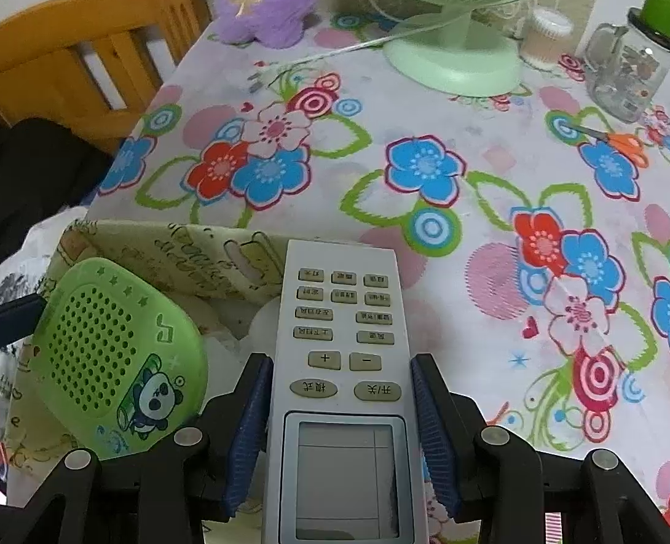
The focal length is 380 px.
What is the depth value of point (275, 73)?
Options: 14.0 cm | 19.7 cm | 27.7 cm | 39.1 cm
39.1 cm
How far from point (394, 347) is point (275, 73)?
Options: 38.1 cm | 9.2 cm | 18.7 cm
38.1 cm
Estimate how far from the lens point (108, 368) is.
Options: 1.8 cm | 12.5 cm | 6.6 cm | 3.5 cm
12.5 cm
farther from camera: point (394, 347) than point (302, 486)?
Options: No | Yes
Yes
